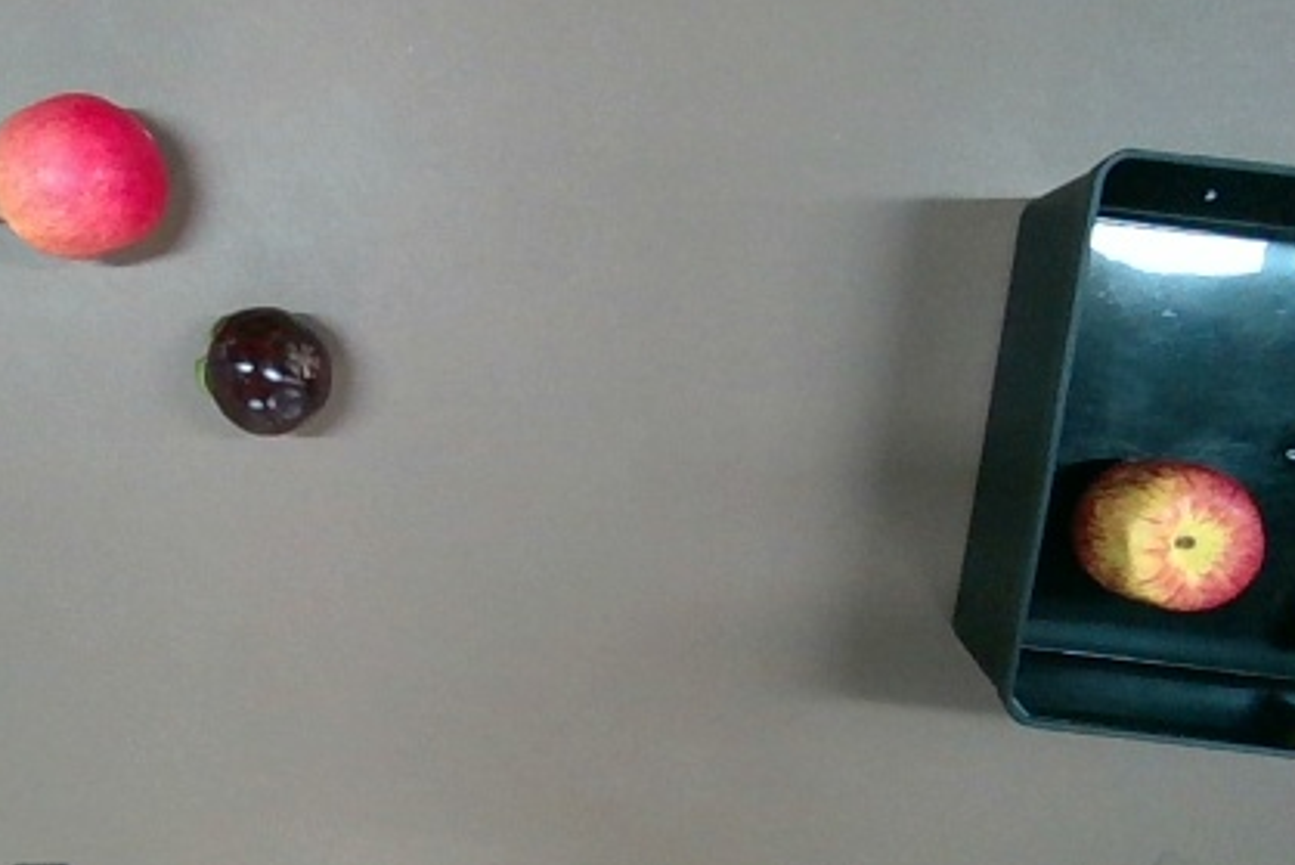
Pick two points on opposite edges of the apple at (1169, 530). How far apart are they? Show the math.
Physical span ≈ 6.7 cm
Opposite edges: (1169, 460), (1169, 609)
Apparent span = 609 - 460 = 149 px
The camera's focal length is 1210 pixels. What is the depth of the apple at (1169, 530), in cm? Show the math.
Depth = focal length × physical span / apparent span = 1210 × 6.7 / 149 = 54.4 cm
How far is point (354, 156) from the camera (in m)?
0.593
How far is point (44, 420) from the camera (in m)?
0.621
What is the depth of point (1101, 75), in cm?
56.9
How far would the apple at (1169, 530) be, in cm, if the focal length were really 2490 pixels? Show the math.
Depth = focal length × physical span / apparent span = 2490 × 6.7 / 149 = 112.0 cm
